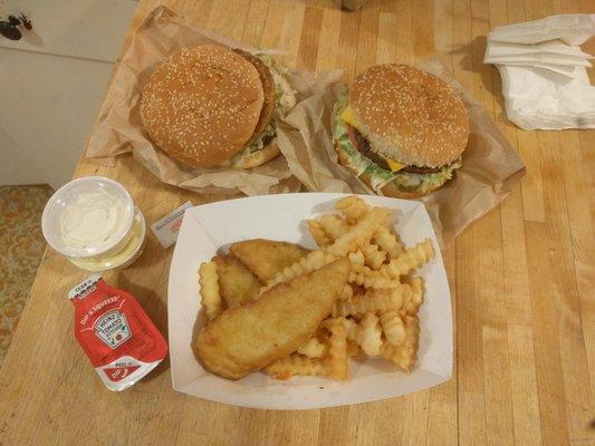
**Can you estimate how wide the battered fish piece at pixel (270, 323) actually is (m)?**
0.044 m

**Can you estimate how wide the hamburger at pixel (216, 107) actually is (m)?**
0.107 m

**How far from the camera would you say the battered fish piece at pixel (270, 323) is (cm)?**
46.0 cm

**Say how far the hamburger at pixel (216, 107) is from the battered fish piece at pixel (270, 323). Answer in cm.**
21.1 cm

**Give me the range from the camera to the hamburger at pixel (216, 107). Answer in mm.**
569 mm

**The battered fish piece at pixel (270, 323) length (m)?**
0.123 m

